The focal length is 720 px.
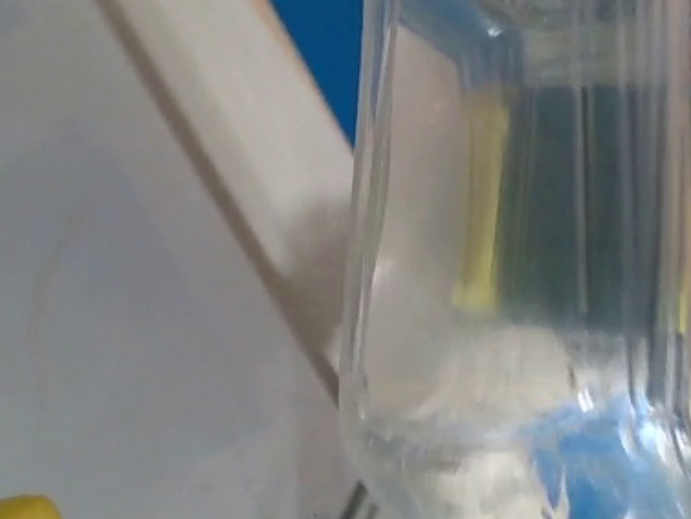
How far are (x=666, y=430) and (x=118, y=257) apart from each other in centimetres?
50.9

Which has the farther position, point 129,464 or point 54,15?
point 54,15

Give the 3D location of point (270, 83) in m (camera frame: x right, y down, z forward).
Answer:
(-0.077, -0.183, 0.762)

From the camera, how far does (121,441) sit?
470mm

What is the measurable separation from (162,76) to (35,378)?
441 millimetres

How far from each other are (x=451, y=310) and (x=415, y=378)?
1.2 cm

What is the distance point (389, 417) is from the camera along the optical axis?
0.366 ft

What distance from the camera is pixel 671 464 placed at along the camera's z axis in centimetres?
9.6

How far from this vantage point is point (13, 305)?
45.0 cm

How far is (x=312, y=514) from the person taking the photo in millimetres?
610

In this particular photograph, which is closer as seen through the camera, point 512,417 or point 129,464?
point 512,417

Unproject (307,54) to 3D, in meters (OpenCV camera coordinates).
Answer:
(-0.038, -0.210, 0.745)

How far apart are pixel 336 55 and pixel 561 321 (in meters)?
0.674

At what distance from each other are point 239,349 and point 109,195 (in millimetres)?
166

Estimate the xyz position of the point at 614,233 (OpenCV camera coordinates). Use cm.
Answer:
(3.8, -0.4, 9.9)

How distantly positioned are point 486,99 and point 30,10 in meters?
0.598

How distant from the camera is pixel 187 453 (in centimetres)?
51.7

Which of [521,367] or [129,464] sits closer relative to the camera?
[521,367]

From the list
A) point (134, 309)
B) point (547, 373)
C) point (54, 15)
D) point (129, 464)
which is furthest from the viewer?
point (54, 15)

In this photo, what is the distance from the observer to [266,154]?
2.561 feet

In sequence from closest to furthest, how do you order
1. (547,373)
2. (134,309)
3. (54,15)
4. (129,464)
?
(547,373)
(129,464)
(134,309)
(54,15)

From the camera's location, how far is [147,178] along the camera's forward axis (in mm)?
641

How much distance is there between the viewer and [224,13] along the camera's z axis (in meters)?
0.759
